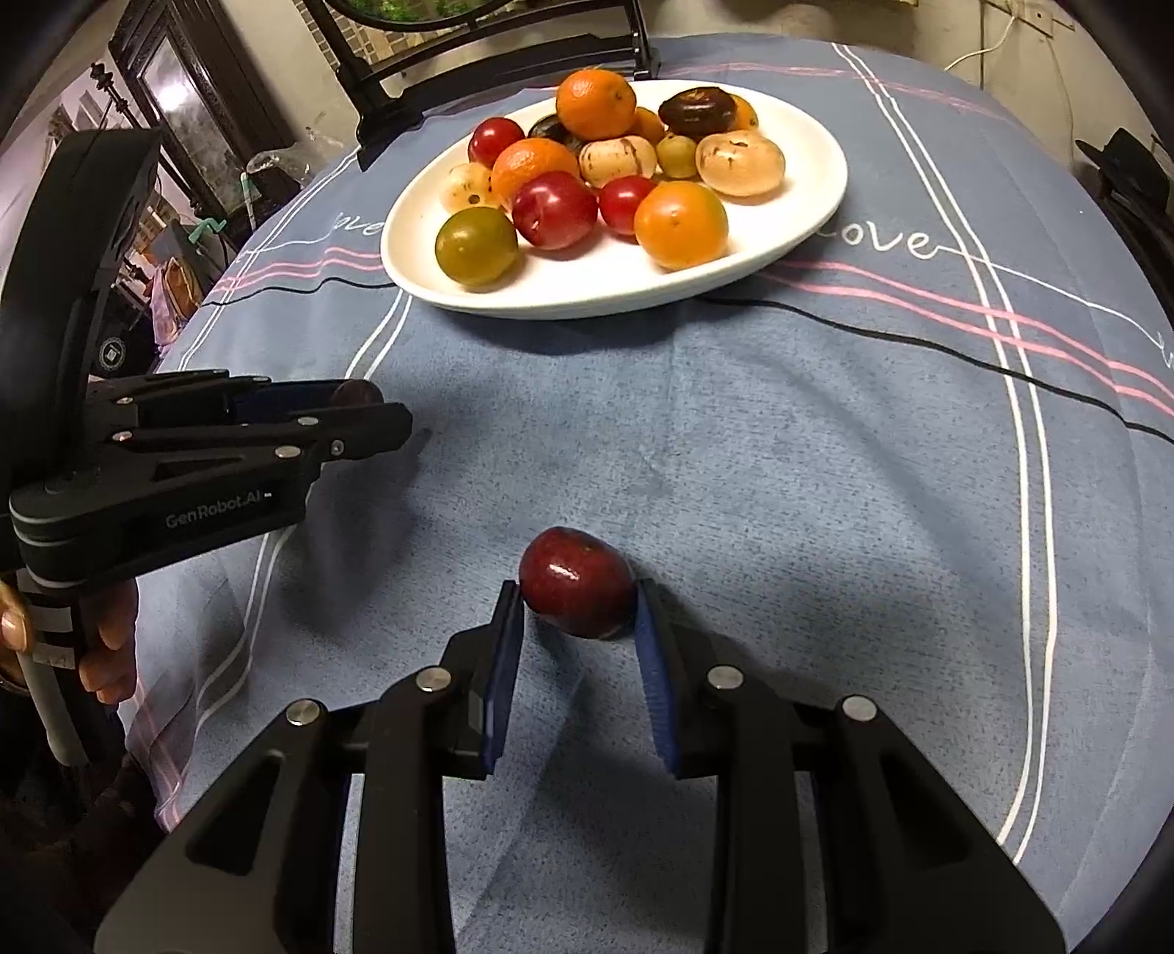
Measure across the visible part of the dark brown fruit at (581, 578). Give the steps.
Real span ~ 2.5 cm
Endpoints: (552, 624), (604, 543)
Span in pixels = sqrt((604 - 552)**2 + (624 - 543)**2) = 96 px
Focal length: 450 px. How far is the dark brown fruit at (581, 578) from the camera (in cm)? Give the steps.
Distance from the camera = focal length * real span / span in pixels = 450 * 2.5 / 96 = 11.7 cm
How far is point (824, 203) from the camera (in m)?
0.138
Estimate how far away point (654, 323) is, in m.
0.168
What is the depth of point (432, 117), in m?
0.408
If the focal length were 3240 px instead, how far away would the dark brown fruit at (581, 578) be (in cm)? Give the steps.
Distance from the camera = focal length * real span / span in pixels = 3240 * 2.5 / 96 = 84.4 cm
